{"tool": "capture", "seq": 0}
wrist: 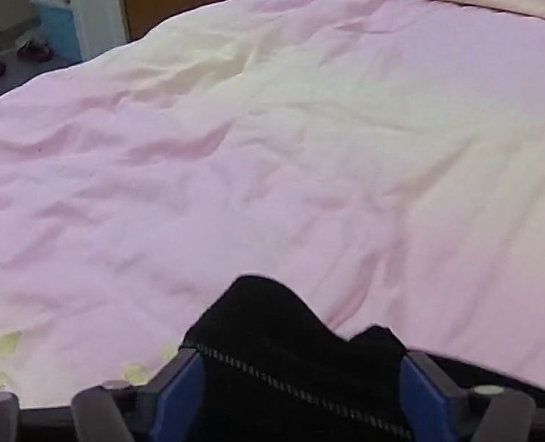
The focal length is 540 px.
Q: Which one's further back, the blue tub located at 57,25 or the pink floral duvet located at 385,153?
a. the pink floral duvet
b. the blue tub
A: b
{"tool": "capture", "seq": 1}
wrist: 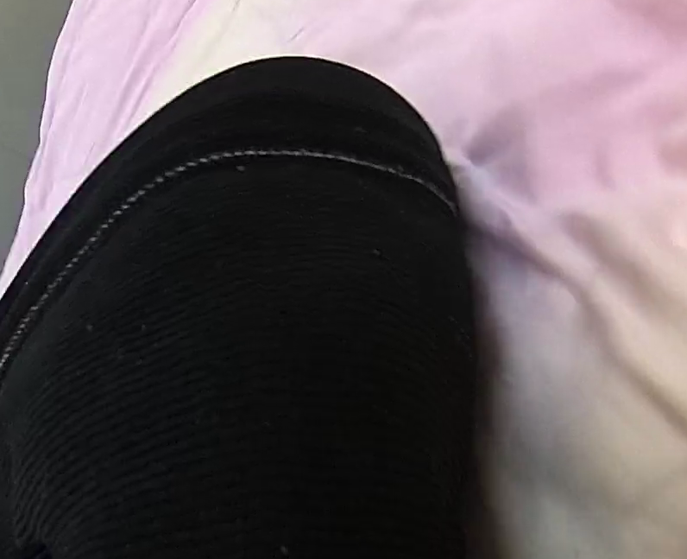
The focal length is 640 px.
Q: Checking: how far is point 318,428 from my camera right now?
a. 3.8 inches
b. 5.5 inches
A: a
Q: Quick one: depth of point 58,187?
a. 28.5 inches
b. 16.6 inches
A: a
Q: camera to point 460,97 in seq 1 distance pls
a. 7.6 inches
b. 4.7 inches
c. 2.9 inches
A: a
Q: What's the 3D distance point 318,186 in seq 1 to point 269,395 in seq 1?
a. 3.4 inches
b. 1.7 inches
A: b
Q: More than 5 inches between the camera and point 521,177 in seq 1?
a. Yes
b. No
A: a
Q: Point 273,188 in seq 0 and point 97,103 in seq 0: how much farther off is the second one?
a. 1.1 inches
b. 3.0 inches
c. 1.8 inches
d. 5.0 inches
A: d
